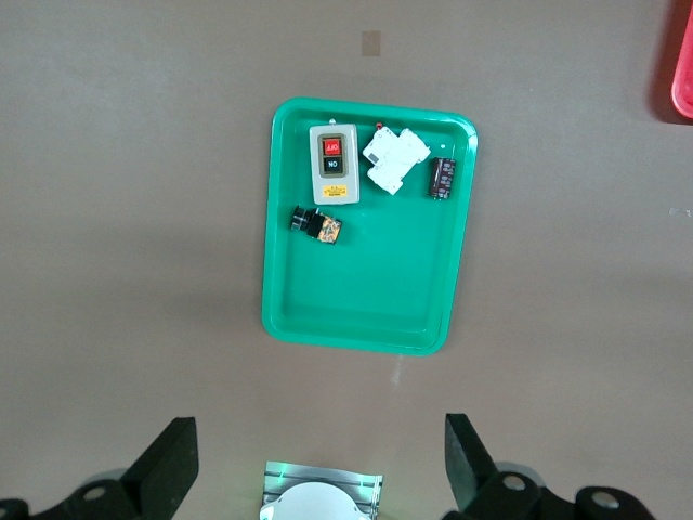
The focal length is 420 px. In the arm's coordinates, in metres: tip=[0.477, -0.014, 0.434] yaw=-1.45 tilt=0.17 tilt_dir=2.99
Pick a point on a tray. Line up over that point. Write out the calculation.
Tray: at (374, 291)
Where the gripper would land: (356, 232)
Offset right in the picture ~ 0.025 m
Offset up in the picture ~ -0.087 m
Picture right, in the arm's axes = (cos(yaw), sin(yaw)) = (cos(-1.45), sin(-1.45)) = (0.121, -0.993)
Picture up, in the arm's axes = (-sin(yaw), cos(yaw)) = (0.993, 0.121)
Move = offset right * picture right + offset up * picture up = 0.025 * (0.121, -0.993) + (-0.087) * (0.993, 0.121) = (-0.083, -0.035) m
Goal = tip + move = (0.477, -0.014) + (-0.083, -0.035) = (0.394, -0.049) m
Length of the move = sqrt((-0.083)**2 + (-0.035)**2) = 0.090 m
Lined up already (within 0.02 m)? 0.090 >= 0.02, so no
